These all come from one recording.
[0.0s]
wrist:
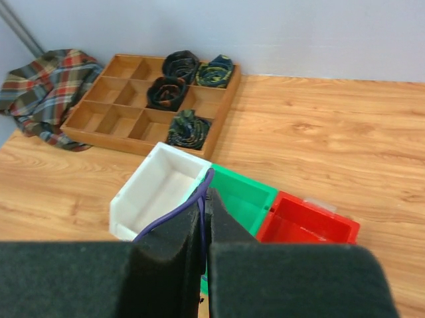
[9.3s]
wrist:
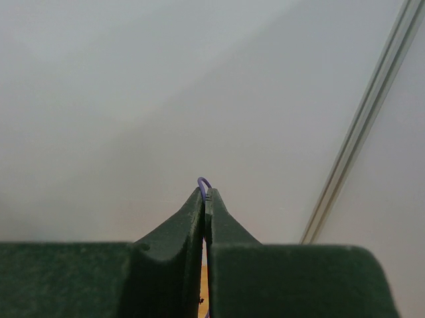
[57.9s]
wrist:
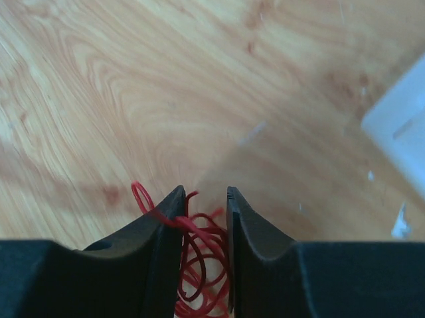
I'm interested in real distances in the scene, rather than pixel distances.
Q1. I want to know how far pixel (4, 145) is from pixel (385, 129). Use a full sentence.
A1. The real-world distance between pixel (4, 145) and pixel (385, 129) is approximately 29.0 centimetres.

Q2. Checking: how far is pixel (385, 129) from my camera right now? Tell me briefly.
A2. Pixel (385, 129) sits 12.1 centimetres from the camera.

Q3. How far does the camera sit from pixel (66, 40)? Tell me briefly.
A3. Pixel (66, 40) lies at roughly 27.2 centimetres from the camera.

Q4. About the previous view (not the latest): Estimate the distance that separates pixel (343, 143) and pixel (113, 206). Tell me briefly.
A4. Pixel (343, 143) and pixel (113, 206) sit about 56.9 centimetres from each other.

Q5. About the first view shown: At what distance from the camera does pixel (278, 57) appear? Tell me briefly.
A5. Measured from the camera, pixel (278, 57) is 64.0 centimetres away.

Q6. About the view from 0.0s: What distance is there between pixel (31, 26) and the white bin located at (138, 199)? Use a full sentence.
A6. The vector from pixel (31, 26) to the white bin located at (138, 199) has a length of 61.5 centimetres.

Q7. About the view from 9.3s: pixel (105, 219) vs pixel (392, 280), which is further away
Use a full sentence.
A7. Comparing pixel (392, 280) and pixel (105, 219), the more distant object is pixel (105, 219).

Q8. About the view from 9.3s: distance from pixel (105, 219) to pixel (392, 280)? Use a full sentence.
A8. Pixel (392, 280) lies at a distance from pixel (105, 219) of about 63.6 centimetres.

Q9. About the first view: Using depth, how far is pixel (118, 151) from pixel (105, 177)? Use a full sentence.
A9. The segment joining pixel (118, 151) and pixel (105, 177) has a length of 6.9 centimetres.

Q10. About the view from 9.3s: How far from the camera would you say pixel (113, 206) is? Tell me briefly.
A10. In camera coordinates, pixel (113, 206) has a depth of 69.8 centimetres.

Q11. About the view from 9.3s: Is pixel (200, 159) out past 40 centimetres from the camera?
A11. yes

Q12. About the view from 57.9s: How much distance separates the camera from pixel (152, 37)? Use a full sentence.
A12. As far as I can tell, pixel (152, 37) is 23.5 centimetres from the camera.

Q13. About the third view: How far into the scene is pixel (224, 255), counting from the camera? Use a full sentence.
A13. From where the picture was taken, pixel (224, 255) is about 15.9 centimetres away.

